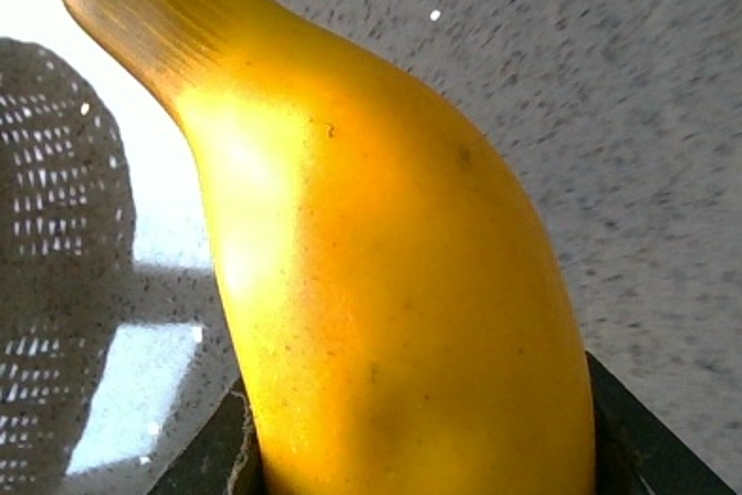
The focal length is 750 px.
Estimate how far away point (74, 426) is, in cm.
28.5
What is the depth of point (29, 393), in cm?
29.6
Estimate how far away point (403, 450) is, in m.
0.07
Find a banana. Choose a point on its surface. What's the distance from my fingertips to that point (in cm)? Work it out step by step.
Where the fingertips would meet: pixel (419, 380), depth ≈ 10.0 cm
Banana: pixel (404, 333), depth ≈ 7.1 cm
Ahead = object depth - fingertip depth = 7.1 - 10.0 = -2.9 cm
Right of the fingertips ≈ -0.4 cm
Down from the fingertips ≈ -1.1 cm
Distance = sqrt(ahead^2 + right^2 + down^2) = sqrt((-2.9)^2 + (-0.4)^2 + (-1.1)^2) = 3.1 cm
